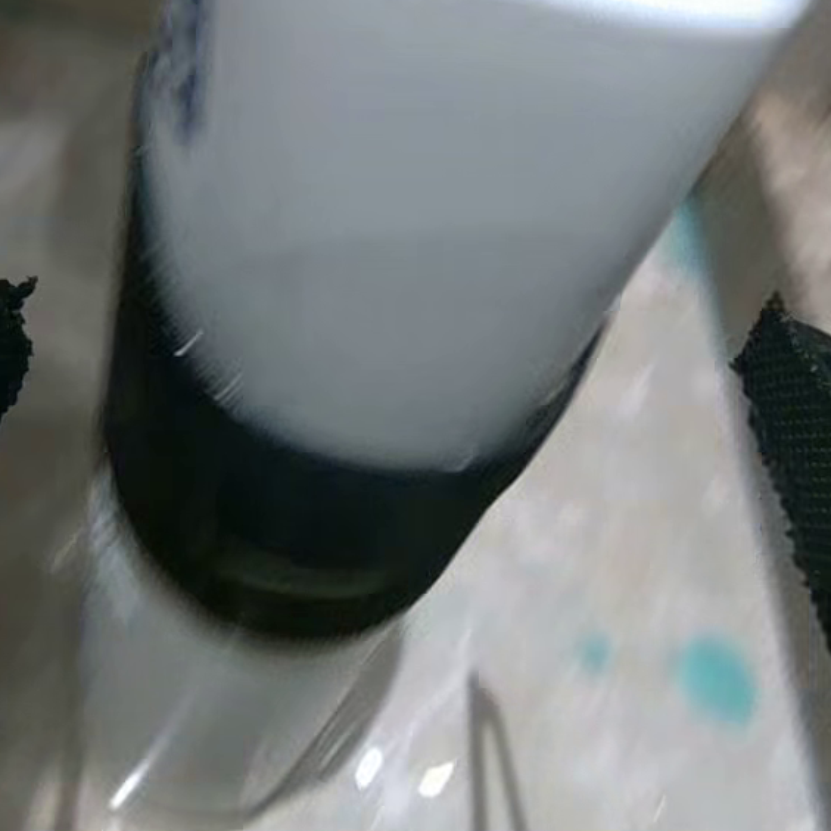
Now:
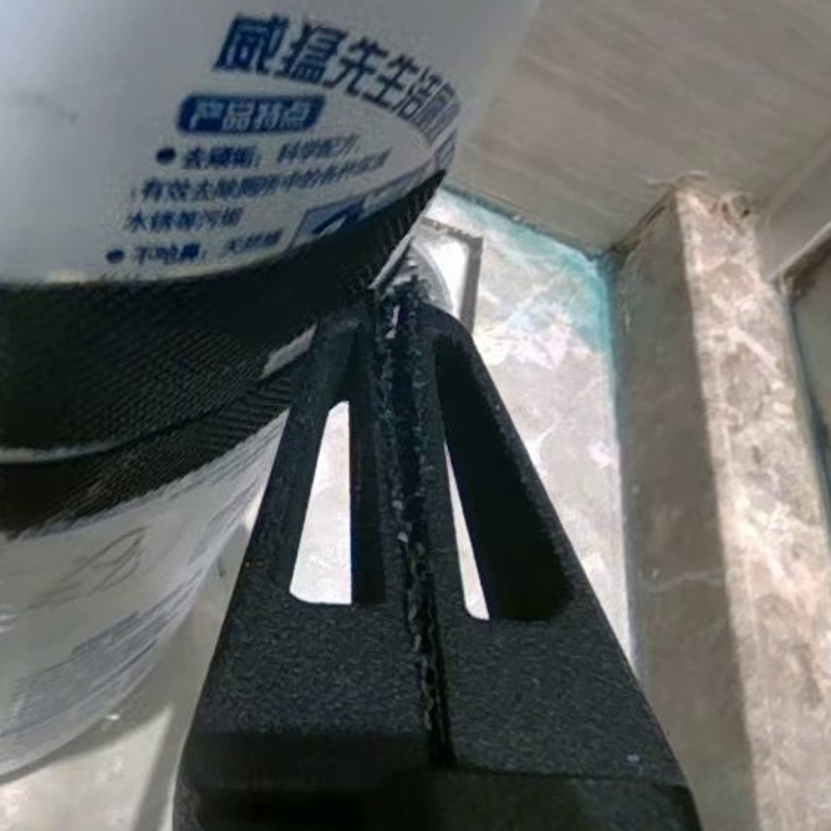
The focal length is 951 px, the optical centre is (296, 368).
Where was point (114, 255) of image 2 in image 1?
moved
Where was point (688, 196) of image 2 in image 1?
[758, 116]
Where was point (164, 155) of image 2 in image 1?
moved
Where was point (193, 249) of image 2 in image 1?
moved
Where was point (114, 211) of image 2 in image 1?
moved
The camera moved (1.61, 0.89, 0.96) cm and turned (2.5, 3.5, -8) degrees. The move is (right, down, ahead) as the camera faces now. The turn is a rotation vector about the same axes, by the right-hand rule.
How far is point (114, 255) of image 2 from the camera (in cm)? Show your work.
Match in image 1: it moved, so can't triangulate
Depth by eye ≈ 9.1 cm
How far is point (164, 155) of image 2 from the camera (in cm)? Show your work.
Match in image 1: it moved, so can't triangulate
Depth by eye ≈ 8.3 cm
